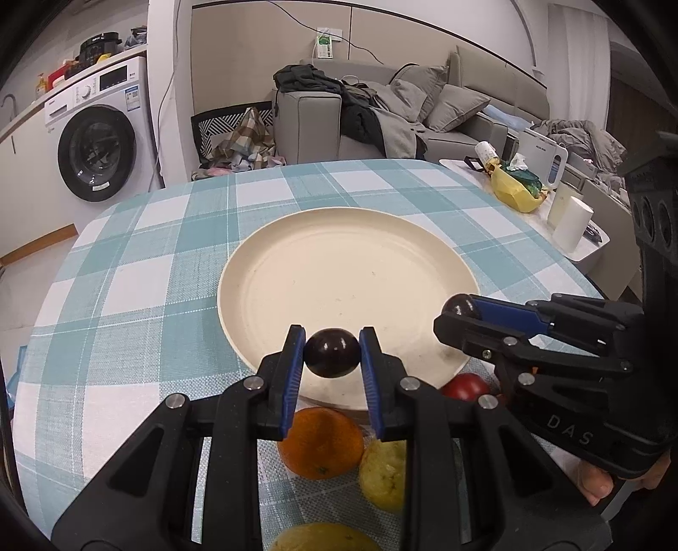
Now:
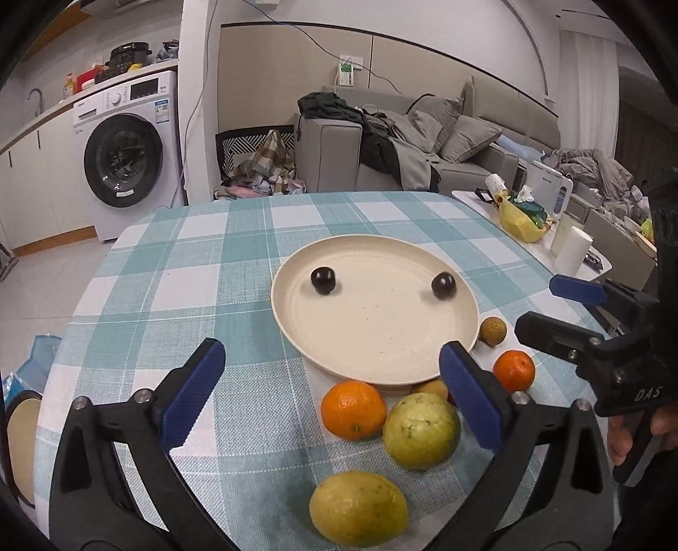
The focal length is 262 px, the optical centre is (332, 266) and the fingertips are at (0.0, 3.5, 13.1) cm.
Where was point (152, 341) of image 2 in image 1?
[101, 351]
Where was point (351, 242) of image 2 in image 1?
[320, 217]
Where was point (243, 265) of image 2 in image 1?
[198, 253]
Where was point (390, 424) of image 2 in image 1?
[368, 467]
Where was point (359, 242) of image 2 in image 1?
[330, 216]
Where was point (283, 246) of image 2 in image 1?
[244, 228]
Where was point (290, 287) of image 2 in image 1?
[245, 278]
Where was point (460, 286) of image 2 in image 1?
[455, 265]
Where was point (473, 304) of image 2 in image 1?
[473, 286]
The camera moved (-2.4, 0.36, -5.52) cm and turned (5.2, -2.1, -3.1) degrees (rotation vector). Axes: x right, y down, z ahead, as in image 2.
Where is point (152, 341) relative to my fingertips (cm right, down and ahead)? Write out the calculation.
Match in image 1: (101, 351)
Lens distortion: too large to triangulate
Depth by eye ~ 21.1 cm
Right of the camera ~ -18.2 cm
Down from the camera ~ 7.6 cm
From the fingertips = (right, down, depth) - fingertips = (-18.2, 7.6, 21.1) - (0.0, 3.5, 13.1) = (-18.2, 4.1, 8.0) cm
Would closing now pinch that exact spot? no
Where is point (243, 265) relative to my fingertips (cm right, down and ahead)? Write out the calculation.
Match in image 1: (198, 253)
Lens distortion: too large to triangulate
Depth by eye ~ 32.8 cm
Right of the camera ~ -11.6 cm
Down from the camera ~ -0.1 cm
From the fingertips = (right, down, depth) - fingertips = (-11.6, -0.1, 32.8) - (0.0, 3.5, 13.1) = (-11.6, -3.6, 19.7) cm
Would closing now pinch that exact spot? no
